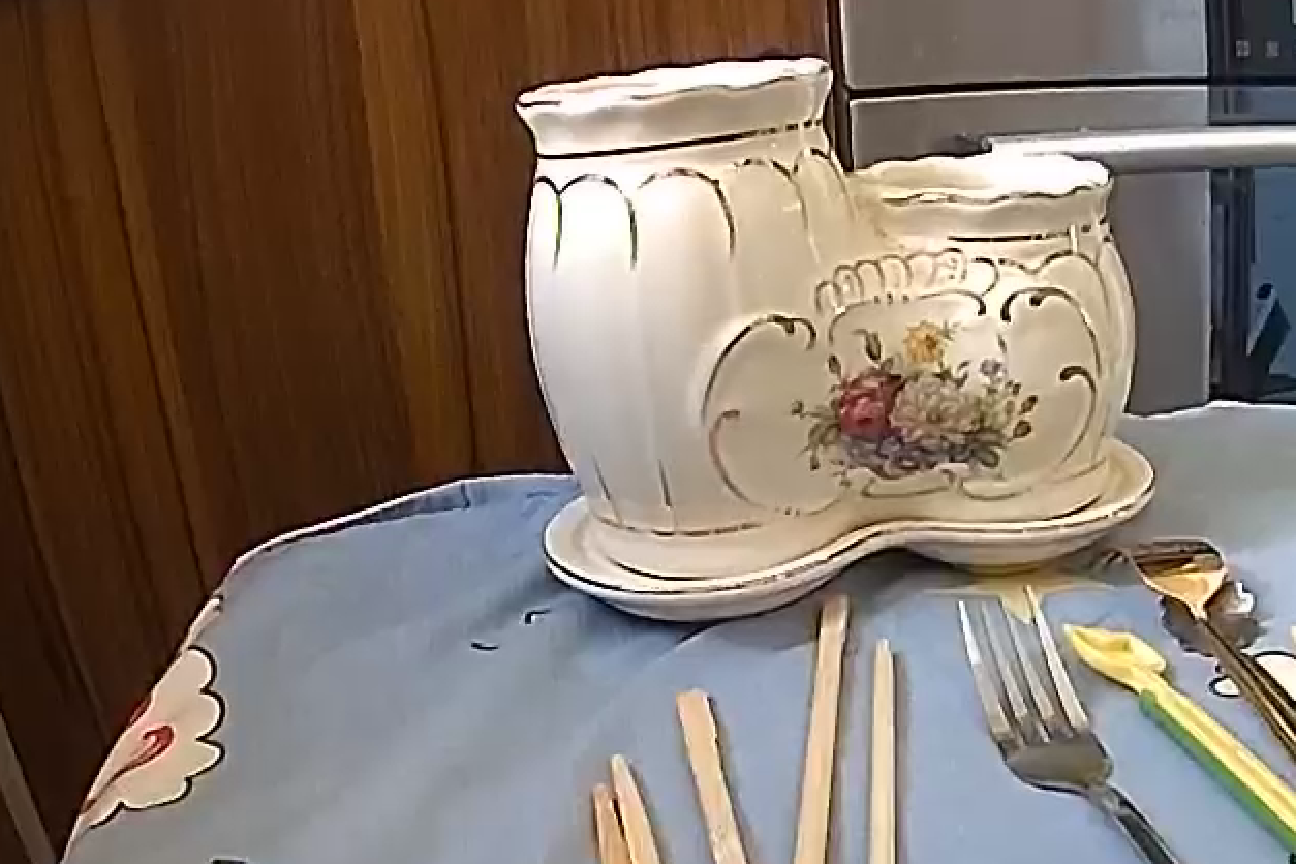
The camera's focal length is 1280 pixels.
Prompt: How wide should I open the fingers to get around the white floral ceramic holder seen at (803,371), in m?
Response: It measures about 0.164 m.

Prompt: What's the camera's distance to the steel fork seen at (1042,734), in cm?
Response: It's about 29.2 cm away.

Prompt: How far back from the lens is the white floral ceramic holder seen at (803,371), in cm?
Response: Depth: 32.4 cm.

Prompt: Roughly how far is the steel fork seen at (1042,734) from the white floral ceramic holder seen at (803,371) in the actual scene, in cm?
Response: Somewhere around 10.9 cm.

